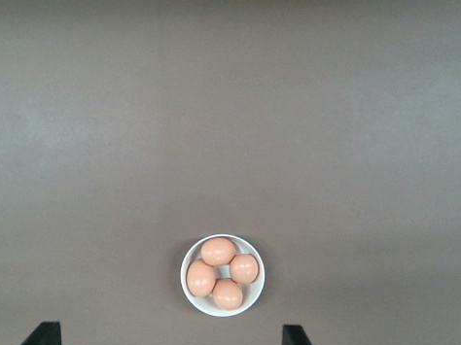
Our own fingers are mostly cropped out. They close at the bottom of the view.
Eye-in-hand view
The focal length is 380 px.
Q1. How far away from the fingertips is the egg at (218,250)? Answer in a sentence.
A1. The egg at (218,250) is located 37 cm from the end effector's fingertips.

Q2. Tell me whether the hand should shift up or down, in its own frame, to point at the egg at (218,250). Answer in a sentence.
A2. In the gripper frame, pointing straight at the egg at (218,250) requires the gripper to move down.

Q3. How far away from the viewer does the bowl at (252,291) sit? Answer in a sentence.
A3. From the viewpoint of this photo, the bowl at (252,291) is 55 cm away.

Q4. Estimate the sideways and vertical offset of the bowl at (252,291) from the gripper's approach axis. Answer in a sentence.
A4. The alignment correction needed for the bowl at (252,291) in the end effector's frame is 9 cm to the right and 12 cm down.

